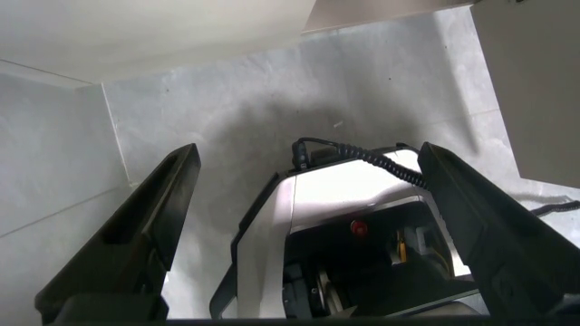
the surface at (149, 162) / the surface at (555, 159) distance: 83 centimetres
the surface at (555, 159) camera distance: 56 centimetres
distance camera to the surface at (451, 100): 72 centimetres
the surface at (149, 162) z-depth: 67 centimetres
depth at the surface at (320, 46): 67 centimetres
